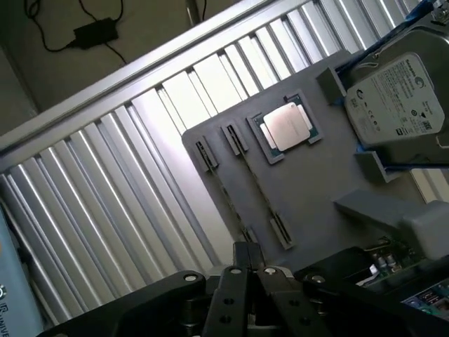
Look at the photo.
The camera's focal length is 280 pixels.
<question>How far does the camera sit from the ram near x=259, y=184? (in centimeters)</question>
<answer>30.2</answer>
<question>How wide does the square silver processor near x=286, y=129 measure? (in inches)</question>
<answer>1.9</answer>
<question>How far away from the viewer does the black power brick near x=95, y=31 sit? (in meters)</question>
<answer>1.140</answer>
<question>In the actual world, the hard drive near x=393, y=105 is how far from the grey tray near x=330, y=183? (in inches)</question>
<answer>4.2</answer>
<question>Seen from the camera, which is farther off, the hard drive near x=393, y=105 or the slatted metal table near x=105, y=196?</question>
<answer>slatted metal table</answer>
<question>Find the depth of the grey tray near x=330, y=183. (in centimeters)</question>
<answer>30.3</answer>
